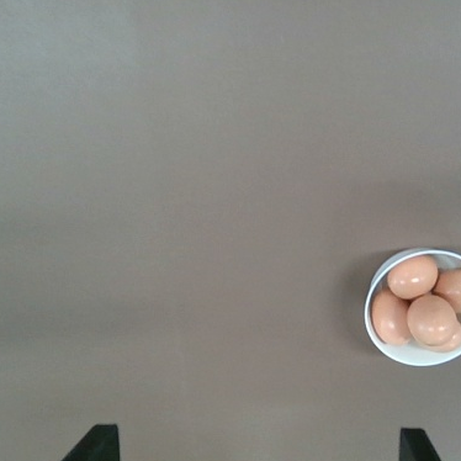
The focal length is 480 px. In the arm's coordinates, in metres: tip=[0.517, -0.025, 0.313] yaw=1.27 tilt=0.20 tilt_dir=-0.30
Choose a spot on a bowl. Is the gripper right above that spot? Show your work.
Bowl: at (428, 307)
Spot straight below the gripper: (280, 224)
Offset right in the image ≈ 0.129 m
Offset up in the image ≈ -0.058 m
Image right, in the arm's axes = (cos(yaw), sin(yaw)) = (cos(1.27), sin(1.27)) = (0.296, 0.955)
Image up, in the arm's axes = (-sin(yaw), cos(yaw)) = (-0.955, 0.296)
Move = offset right * image right + offset up * image up = 0.129 * (0.296, 0.955) + (-0.058) * (-0.955, 0.296) = (0.094, 0.106) m
Target = tip + move = (0.517, -0.025) + (0.094, 0.106) = (0.611, 0.081) m
Distance to move = sqrt(0.094^2 + 0.106^2) = 0.142 m
Lined up (within 0.02 m)? 0.142 >= 0.02, so no
